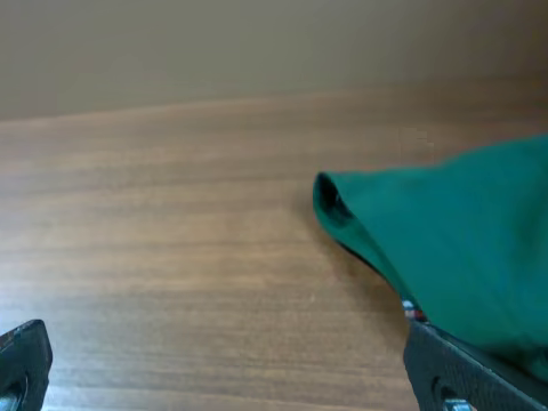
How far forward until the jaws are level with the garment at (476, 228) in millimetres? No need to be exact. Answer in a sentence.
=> Moving straight along its axis, the tool tip reaches the level of the garment after 152 millimeters.
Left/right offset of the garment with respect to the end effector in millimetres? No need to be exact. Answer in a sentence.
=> The left/right displacement of the garment relative to the tool tip is 164 millimeters right.
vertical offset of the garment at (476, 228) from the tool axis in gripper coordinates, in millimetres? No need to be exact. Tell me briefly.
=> You'd move 49 millimeters down.
